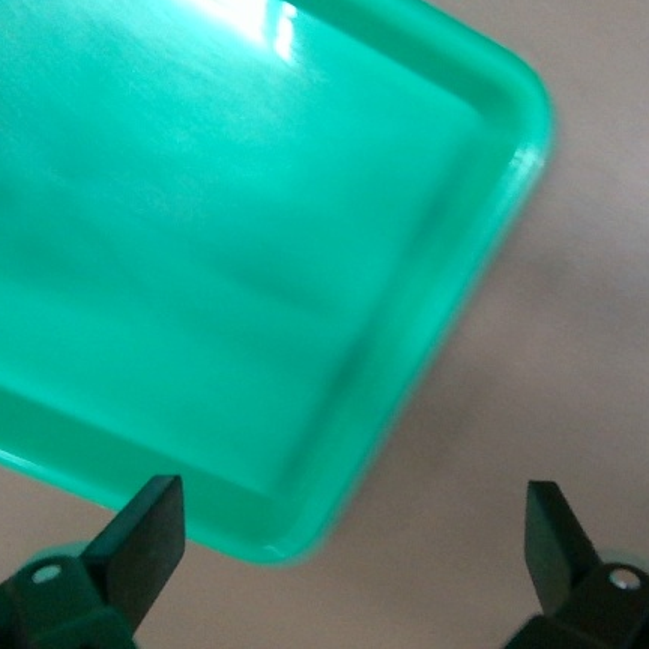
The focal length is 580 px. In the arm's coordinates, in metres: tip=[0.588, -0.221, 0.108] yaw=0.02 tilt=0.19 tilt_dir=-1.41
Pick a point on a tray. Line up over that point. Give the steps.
Tray: at (218, 179)
Going straight down, the gripper lands at: (362, 378)
Offset right in the image: about -0.058 m
Offset up in the image: about 0.085 m
Image right, in the arm's axes = (cos(yaw), sin(yaw)) = (cos(0.02), sin(0.02)) = (1.000, 0.020)
Image up, in the arm's axes = (-sin(yaw), cos(yaw)) = (-0.020, 1.000)
Move = offset right * image right + offset up * image up = -0.058 * (1.000, 0.020) + 0.085 * (-0.020, 1.000) = (-0.060, 0.084) m
Goal = tip + move = (0.588, -0.221) + (-0.060, 0.084) = (0.528, -0.137) m
Distance to move = sqrt((-0.060)^2 + 0.084^2) = 0.103 m
Lined up before moving (within 0.02 m)? 0.103 >= 0.02, so no
